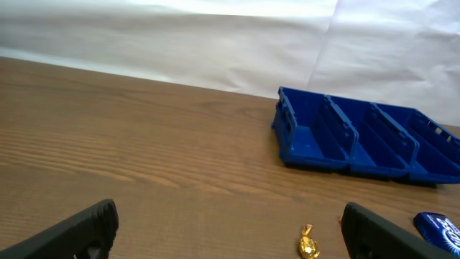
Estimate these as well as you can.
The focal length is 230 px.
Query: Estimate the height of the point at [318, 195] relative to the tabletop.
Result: Around 0.0 cm
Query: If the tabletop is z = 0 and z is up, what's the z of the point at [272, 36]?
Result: Around 15.3 cm
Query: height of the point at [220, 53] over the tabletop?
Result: Around 9.8 cm
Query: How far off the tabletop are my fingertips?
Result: Around 16.5 cm
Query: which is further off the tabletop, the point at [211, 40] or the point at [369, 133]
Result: The point at [211, 40]
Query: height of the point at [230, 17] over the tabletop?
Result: Around 17.9 cm
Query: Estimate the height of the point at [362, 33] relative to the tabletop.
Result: Around 19.3 cm
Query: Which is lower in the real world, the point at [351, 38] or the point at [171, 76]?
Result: The point at [171, 76]
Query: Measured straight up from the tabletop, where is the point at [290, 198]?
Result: Around 0.0 cm
